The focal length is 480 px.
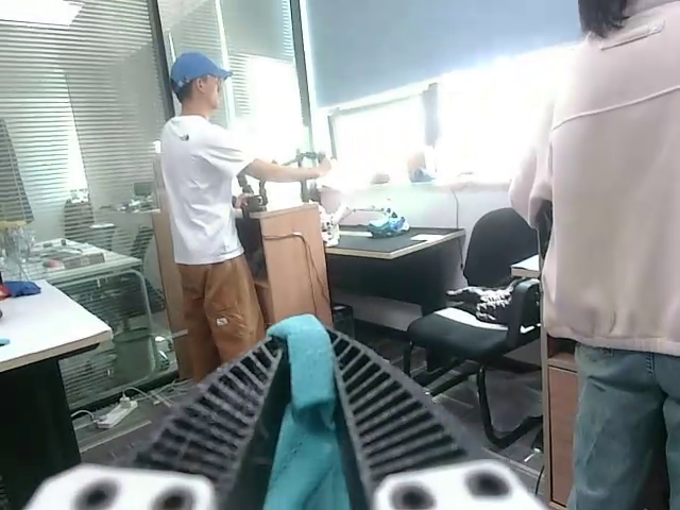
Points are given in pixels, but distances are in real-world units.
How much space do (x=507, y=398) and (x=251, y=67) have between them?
212.8 centimetres

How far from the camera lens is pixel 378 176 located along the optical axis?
2.678 meters

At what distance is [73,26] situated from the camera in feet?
6.958

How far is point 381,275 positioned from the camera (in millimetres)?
2564

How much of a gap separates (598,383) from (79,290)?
6.925ft

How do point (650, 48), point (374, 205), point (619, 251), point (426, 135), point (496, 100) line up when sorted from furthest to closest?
point (374, 205)
point (426, 135)
point (496, 100)
point (619, 251)
point (650, 48)

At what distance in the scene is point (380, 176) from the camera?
2672mm

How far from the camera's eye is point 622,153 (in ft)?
2.419

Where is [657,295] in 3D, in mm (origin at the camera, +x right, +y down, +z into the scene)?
(507, 73, 758)

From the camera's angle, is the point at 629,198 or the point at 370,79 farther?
the point at 370,79

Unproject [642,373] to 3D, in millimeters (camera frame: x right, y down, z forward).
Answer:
(518, 208, 812)

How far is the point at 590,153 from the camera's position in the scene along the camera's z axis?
76.8 cm

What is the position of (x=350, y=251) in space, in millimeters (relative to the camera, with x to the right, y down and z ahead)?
(78, 8, 2215)

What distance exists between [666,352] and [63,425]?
1521mm

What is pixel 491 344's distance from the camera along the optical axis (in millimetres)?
1718

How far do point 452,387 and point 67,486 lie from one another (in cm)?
218.2

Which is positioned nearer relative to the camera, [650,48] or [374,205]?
[650,48]

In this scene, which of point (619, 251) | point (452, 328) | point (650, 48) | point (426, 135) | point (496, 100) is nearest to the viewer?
point (650, 48)

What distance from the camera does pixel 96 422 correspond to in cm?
204.8

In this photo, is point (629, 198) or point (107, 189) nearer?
point (629, 198)

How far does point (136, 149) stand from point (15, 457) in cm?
145.2

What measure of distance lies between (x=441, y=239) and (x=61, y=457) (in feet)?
5.445

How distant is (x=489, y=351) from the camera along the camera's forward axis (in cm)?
171.2
